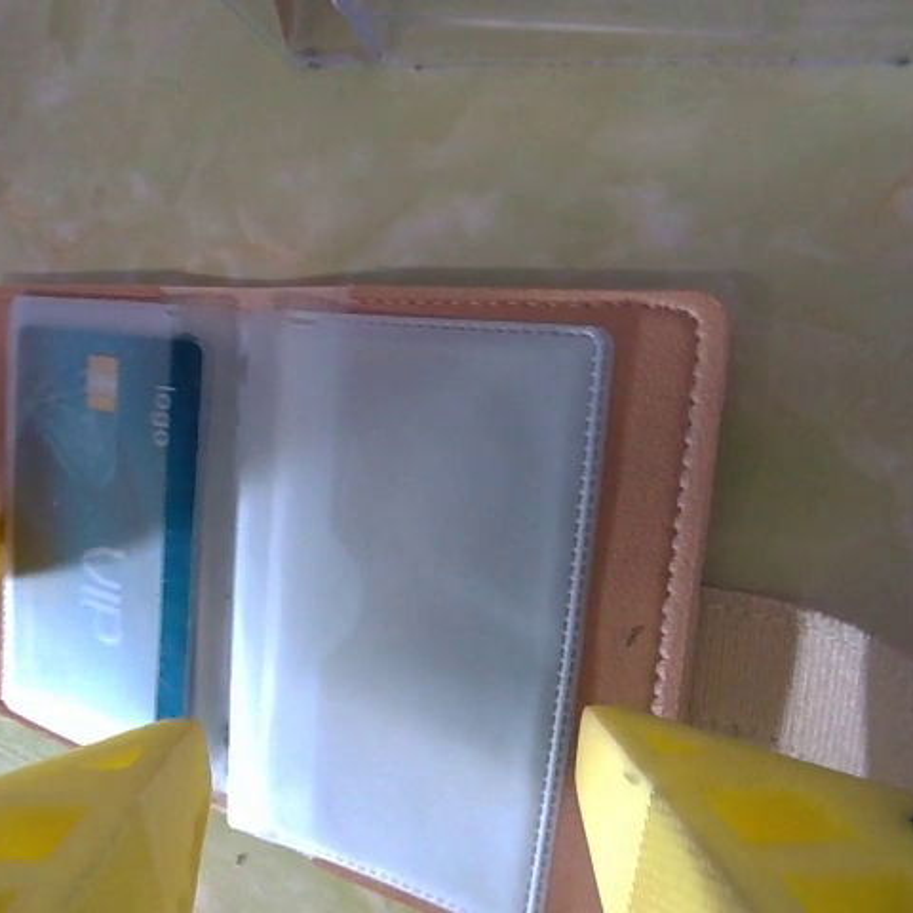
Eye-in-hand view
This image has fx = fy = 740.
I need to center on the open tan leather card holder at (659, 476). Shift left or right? right
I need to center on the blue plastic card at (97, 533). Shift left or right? left
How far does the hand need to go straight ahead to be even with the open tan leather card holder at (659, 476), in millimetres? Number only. 26
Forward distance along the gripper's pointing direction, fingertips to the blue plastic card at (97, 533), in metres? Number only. 0.065
